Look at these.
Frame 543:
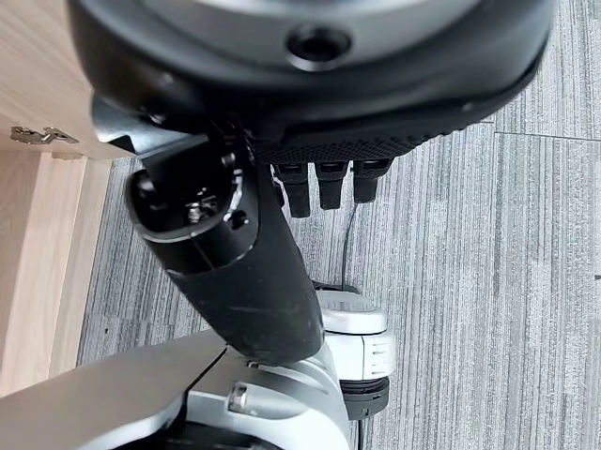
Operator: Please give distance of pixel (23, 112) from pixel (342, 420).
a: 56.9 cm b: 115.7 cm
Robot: a
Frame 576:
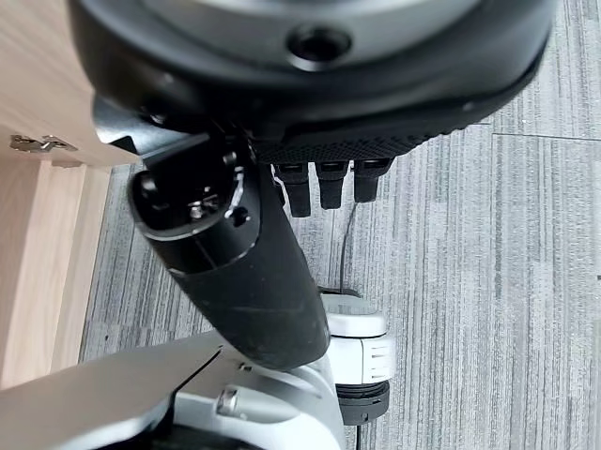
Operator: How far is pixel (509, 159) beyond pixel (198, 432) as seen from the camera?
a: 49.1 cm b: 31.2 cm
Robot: a
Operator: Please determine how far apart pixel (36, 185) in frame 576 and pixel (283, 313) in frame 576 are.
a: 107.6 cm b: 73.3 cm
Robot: b
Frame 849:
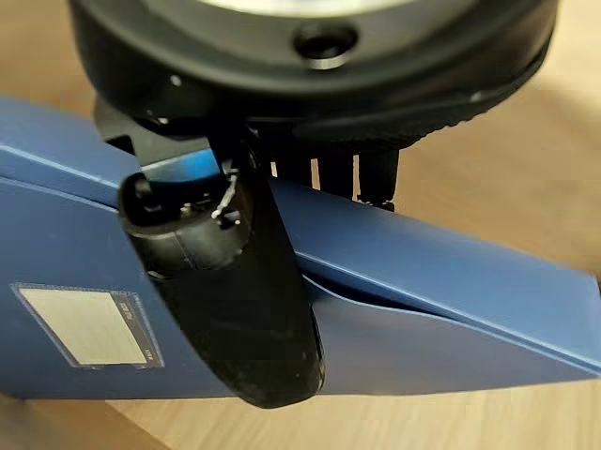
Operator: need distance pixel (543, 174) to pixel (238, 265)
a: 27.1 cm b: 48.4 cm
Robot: a
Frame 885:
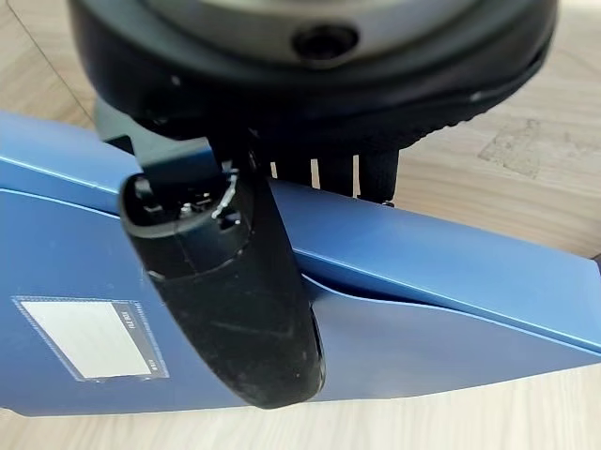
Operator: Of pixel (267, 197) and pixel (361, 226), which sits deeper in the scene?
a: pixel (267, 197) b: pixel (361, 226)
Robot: b
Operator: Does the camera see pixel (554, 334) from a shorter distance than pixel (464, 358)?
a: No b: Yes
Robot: b
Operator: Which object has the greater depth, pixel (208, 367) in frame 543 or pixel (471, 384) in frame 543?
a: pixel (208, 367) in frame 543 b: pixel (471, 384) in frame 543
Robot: b
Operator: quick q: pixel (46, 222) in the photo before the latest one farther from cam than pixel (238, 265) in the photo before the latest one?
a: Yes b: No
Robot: a
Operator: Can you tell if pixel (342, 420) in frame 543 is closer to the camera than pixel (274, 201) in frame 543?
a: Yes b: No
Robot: b
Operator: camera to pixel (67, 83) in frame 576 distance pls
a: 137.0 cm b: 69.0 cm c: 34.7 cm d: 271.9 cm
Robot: c
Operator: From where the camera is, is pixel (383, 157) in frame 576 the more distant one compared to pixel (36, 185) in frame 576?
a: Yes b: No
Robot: b
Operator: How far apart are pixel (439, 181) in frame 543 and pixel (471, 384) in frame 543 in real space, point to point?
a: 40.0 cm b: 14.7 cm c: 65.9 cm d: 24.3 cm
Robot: a
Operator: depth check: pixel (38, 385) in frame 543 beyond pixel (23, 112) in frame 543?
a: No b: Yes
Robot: a
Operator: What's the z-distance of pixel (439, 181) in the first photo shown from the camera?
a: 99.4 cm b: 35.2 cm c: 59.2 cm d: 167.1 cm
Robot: c
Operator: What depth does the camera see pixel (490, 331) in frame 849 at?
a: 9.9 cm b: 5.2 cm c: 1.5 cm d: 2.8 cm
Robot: a
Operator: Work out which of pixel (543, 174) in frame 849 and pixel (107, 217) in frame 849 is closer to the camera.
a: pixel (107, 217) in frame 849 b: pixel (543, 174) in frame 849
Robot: a
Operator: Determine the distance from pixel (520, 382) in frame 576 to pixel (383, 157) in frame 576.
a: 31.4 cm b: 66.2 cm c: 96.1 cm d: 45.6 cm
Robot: b
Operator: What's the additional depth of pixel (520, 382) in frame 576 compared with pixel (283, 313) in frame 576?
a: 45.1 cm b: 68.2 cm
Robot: a
